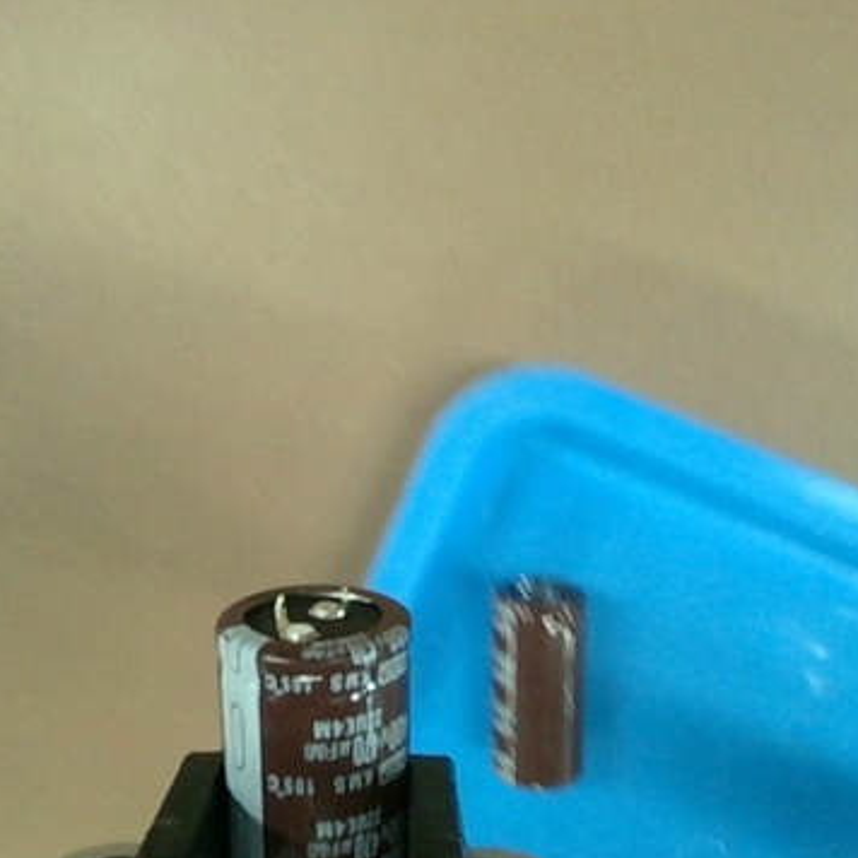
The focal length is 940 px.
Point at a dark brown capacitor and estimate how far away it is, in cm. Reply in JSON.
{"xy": [314, 656], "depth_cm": 13.4}
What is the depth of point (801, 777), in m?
0.302
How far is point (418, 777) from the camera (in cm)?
15.0
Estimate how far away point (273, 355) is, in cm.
32.1
